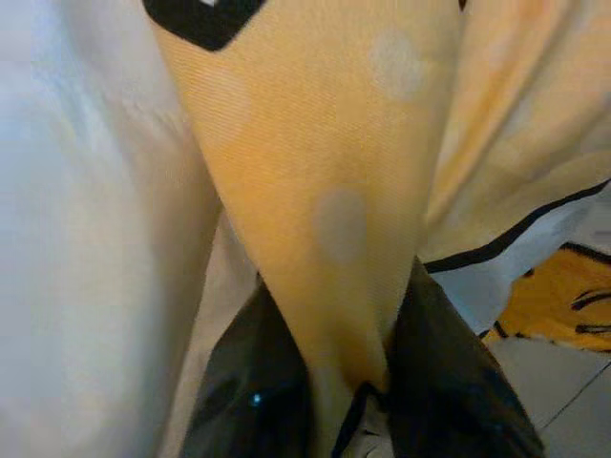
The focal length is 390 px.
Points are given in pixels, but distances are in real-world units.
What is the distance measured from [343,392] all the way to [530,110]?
7.6cm

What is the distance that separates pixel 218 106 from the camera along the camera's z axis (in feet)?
0.181

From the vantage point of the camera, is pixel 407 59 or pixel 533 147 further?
pixel 533 147

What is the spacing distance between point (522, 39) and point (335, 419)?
8.4 cm

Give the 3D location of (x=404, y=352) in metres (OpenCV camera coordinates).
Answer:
(0.014, 0.019, 0.061)

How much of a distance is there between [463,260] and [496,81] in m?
0.052

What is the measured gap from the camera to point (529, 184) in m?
0.108

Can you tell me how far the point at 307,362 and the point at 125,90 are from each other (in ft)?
0.216

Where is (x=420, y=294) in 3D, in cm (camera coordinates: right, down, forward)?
(1.8, 1.1, 6.4)

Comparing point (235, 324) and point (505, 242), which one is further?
point (505, 242)

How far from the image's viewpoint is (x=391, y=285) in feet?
0.202

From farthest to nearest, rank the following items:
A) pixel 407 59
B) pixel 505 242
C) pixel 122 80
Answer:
1. pixel 505 242
2. pixel 122 80
3. pixel 407 59

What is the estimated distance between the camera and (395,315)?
0.206 ft

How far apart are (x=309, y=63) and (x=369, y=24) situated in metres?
0.010

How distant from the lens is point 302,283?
5.8 cm

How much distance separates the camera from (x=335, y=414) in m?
0.067

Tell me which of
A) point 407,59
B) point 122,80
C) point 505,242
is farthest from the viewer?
point 505,242

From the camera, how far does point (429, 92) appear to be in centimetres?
6.0

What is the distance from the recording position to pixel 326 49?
0.175 ft

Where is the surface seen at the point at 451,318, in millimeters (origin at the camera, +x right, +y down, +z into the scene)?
(22, 14, 62)

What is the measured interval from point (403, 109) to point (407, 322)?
0.108ft

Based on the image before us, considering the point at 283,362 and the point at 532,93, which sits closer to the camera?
the point at 283,362

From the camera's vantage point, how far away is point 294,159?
5.5 cm
